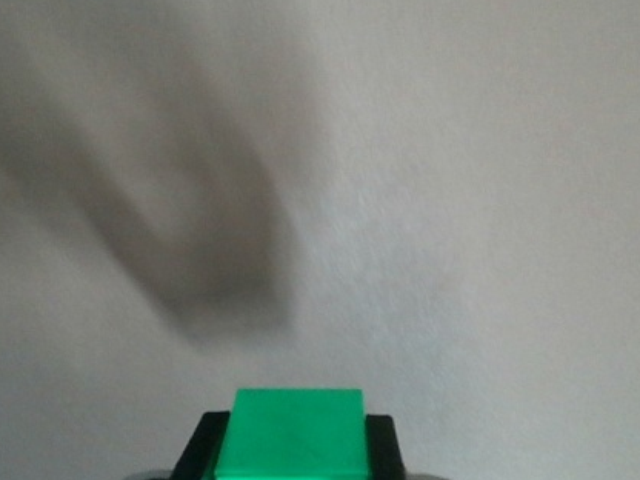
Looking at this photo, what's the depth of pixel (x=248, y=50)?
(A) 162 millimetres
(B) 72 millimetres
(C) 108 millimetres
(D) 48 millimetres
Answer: A
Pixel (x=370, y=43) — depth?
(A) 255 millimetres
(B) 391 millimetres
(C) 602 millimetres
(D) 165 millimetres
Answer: D
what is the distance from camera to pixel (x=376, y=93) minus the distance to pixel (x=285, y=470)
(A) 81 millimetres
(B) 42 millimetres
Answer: B
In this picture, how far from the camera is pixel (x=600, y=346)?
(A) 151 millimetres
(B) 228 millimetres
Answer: B
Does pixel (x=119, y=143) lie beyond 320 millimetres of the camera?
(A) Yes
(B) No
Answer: B
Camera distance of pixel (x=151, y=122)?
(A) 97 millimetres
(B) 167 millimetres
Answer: B
